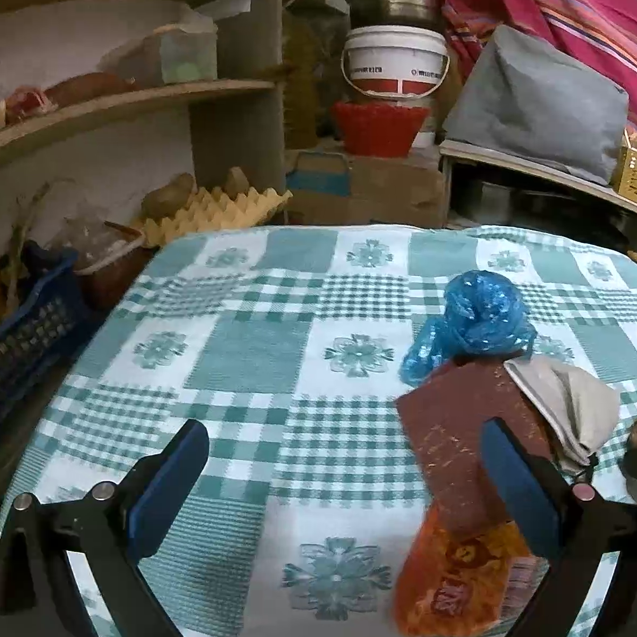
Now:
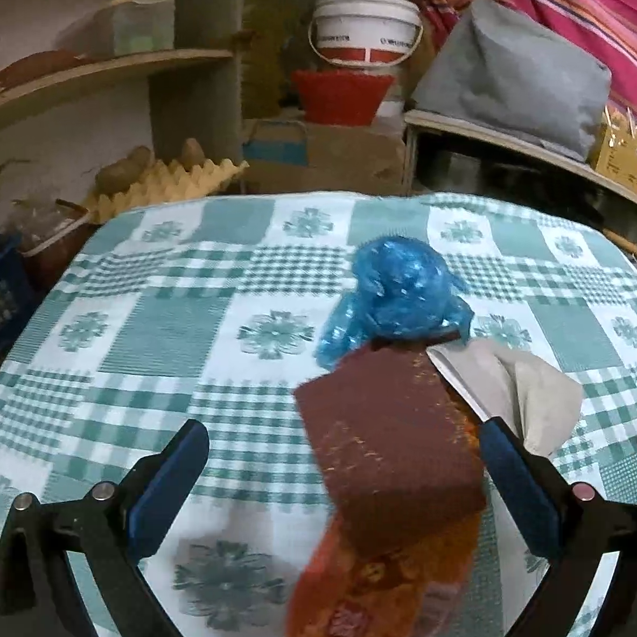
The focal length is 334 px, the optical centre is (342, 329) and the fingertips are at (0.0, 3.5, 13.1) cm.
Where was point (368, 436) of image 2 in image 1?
[462, 435]
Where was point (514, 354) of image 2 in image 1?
[565, 367]
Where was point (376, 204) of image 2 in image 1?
[429, 237]
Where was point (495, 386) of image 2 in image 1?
[554, 394]
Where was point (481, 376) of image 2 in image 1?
[543, 385]
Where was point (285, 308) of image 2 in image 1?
[363, 332]
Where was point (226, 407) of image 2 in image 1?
[324, 420]
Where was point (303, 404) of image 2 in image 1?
[403, 413]
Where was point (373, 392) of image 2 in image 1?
[464, 399]
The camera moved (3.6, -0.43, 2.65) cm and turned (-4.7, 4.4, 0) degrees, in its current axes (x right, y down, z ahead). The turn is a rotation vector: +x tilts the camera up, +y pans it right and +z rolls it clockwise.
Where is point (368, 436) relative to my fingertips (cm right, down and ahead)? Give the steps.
Match in image 1: (462, 435)
Lens distortion: too large to triangulate
Estimated depth: about 13.0 cm
Right of the camera: about 1.1 cm
Down from the camera: about 4.3 cm
Offset = (right, down, depth) - fingertips = (1.1, 4.3, 13.0) - (0.0, 3.5, 13.1) = (1.1, 0.8, -0.1) cm
Between the fingers? yes
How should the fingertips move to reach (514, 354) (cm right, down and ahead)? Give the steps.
Match in image 1: (565, 367)
Lens distortion: too large to triangulate
Estimated depth: about 16.6 cm
Right of the camera: about 9.5 cm
Down from the camera: about 1.4 cm
Offset = (right, down, depth) - fingertips = (9.5, 1.4, 16.6) - (0.0, 3.5, 13.1) = (9.5, -2.1, 3.5) cm
Between the fingers? no
